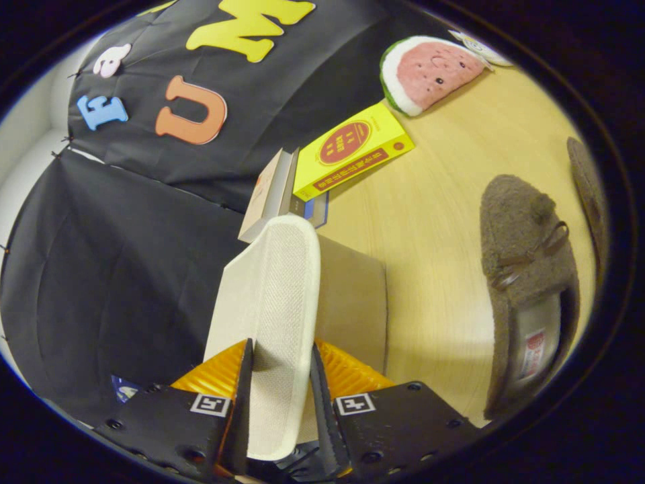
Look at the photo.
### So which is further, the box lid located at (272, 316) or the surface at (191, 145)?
The surface at (191, 145)

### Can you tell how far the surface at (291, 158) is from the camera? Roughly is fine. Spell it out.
Five hundred seventy-eight millimetres

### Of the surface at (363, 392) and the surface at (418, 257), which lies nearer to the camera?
The surface at (363, 392)

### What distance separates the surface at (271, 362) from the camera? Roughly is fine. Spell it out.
One hundred sixteen millimetres

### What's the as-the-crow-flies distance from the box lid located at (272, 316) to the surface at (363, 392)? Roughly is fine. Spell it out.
Eighty-three millimetres

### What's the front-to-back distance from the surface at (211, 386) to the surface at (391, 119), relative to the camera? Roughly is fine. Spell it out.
Two hundred sixty-seven millimetres

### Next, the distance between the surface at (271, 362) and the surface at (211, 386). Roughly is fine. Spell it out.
Fifty-three millimetres

